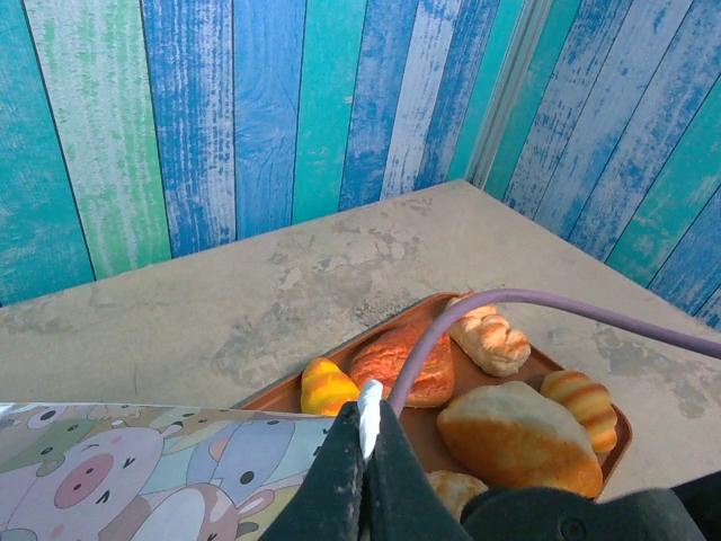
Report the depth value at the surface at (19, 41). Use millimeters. 378
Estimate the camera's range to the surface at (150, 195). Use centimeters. 52.9
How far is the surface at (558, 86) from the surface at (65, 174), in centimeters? 77.9
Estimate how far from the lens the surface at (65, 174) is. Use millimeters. 456
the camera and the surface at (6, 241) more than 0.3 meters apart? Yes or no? yes
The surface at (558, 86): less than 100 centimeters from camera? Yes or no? yes
